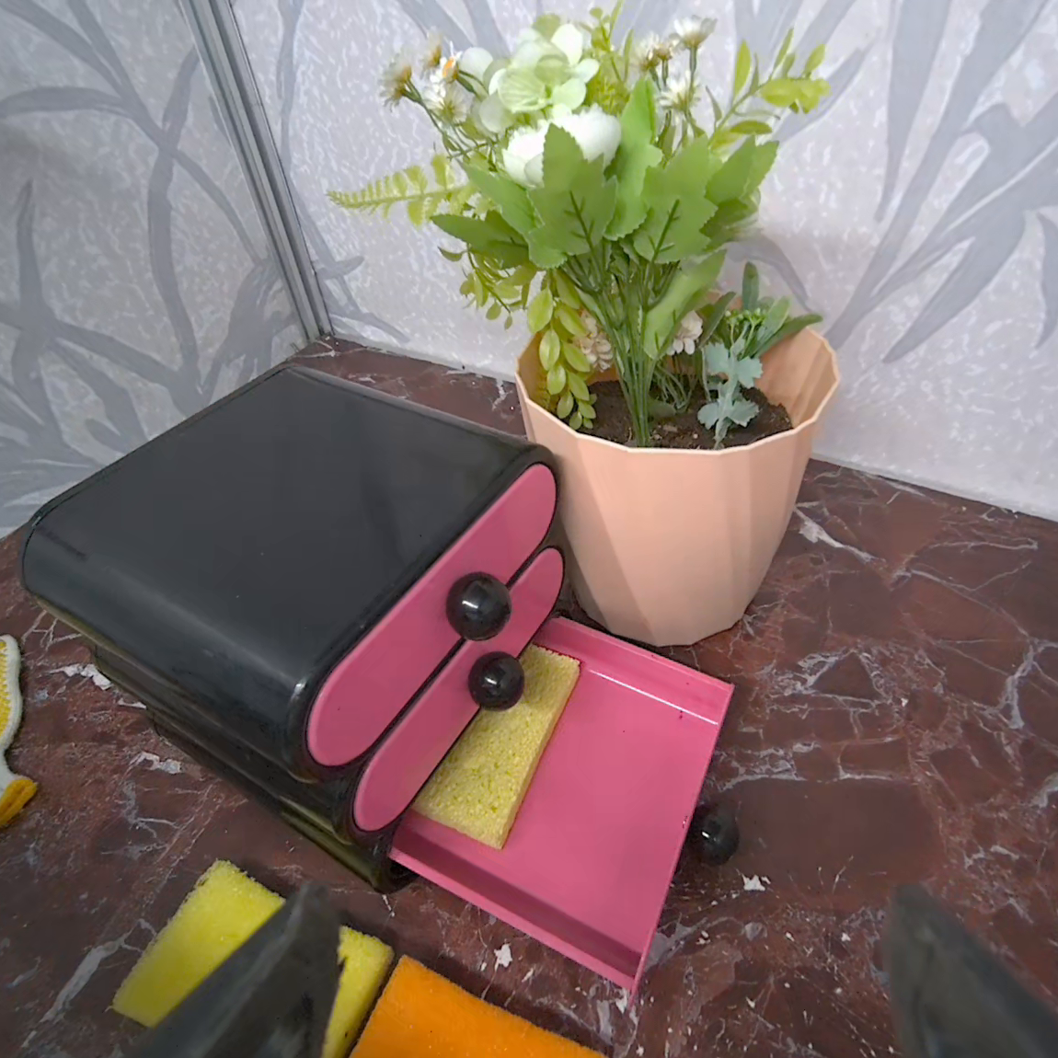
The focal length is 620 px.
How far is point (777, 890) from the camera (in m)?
0.35
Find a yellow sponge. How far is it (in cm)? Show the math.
Position in the image: (474, 791)
Opposite edges: (456, 830), (539, 647)
Size in the image = √((539 - 456)² + (830 - 647)²) = 201 px
Real size ≈ 11.8 cm
Depth = focal length × real size / size in the image = 620 × 11.8 / 201 = 36.4 cm
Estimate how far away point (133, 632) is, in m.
0.27
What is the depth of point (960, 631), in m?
0.47
